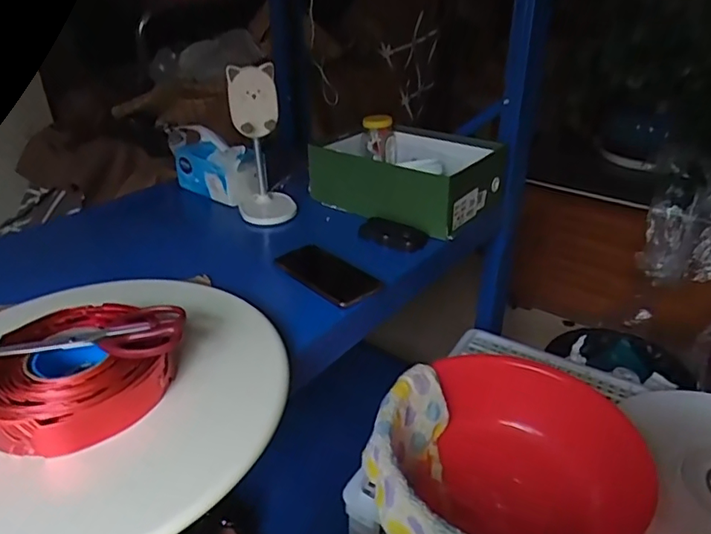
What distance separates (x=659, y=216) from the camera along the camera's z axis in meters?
1.35

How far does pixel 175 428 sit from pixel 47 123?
148.0cm

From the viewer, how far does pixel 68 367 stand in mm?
562

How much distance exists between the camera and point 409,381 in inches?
29.86

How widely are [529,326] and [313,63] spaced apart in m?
1.09

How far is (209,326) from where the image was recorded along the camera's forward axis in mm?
641

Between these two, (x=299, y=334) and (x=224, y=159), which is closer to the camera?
(x=299, y=334)

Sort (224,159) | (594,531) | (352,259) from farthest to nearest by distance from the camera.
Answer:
(224,159), (352,259), (594,531)

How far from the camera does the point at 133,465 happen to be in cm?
48.7

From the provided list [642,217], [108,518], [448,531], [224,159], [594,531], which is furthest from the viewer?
[642,217]

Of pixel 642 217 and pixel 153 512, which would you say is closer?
pixel 153 512

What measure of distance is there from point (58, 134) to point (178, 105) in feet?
1.32

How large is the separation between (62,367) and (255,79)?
1.809ft

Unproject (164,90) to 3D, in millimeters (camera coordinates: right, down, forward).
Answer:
(-555, -514, 1570)

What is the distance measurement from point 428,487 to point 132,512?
0.41m

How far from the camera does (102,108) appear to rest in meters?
1.62

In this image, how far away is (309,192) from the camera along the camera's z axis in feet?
3.36

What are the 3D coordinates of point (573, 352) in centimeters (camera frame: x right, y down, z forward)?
(50.2, 19.8, 124.6)

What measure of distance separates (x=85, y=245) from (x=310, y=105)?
2.200ft

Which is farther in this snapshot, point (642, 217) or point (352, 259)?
point (642, 217)

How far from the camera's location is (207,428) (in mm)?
532

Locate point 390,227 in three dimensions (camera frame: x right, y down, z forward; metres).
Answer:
(0.057, -0.063, 0.868)

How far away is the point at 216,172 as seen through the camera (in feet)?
3.31
